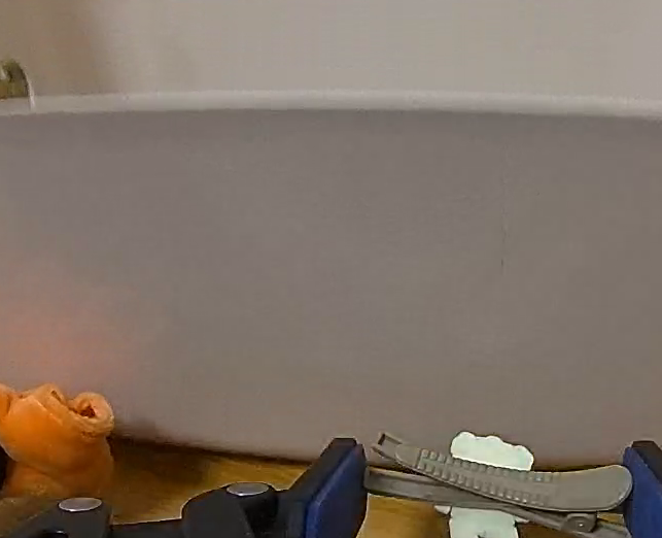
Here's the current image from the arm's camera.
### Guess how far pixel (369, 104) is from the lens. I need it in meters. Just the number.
0.147

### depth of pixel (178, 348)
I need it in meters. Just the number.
0.197

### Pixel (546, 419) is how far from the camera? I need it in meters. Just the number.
0.194

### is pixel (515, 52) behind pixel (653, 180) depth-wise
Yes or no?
Yes.

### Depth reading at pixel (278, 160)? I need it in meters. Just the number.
0.157

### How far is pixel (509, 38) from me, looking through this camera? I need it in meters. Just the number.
0.329

